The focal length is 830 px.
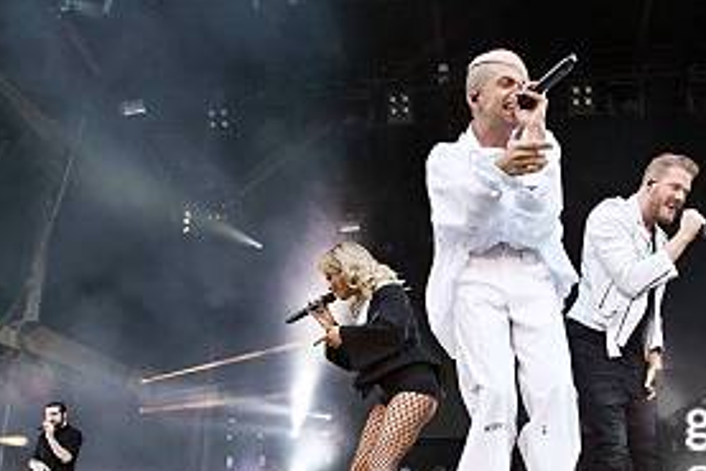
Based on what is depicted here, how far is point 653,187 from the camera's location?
3.26 m

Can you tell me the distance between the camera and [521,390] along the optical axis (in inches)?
101

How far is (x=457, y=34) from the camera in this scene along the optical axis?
34.6 feet

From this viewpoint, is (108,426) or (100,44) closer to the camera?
(100,44)

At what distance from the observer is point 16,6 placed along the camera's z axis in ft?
33.0

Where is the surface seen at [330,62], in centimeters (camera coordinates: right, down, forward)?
(-23, -212, 1059)

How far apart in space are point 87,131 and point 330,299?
9527 mm

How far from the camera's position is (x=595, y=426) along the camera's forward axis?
3332mm

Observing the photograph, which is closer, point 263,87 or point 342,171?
point 263,87

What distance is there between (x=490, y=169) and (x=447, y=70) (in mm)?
8222

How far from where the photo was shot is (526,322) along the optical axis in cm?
248

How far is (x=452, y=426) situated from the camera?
498 inches

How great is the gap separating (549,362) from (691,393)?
922cm

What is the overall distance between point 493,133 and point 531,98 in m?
0.21

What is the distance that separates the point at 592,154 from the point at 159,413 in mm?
10026

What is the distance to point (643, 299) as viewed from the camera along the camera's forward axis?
10.7ft

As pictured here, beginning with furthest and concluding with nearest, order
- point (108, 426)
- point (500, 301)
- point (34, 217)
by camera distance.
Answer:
point (108, 426)
point (34, 217)
point (500, 301)

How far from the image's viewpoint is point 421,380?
3.87m

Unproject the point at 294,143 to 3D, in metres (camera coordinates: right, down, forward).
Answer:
(-0.77, -1.30, 12.37)

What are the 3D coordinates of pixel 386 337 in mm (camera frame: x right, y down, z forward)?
(161, 466, 3818)

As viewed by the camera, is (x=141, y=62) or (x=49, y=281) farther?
(x=49, y=281)

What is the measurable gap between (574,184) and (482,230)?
1103 cm

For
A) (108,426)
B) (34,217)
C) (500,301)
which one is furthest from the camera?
(108,426)
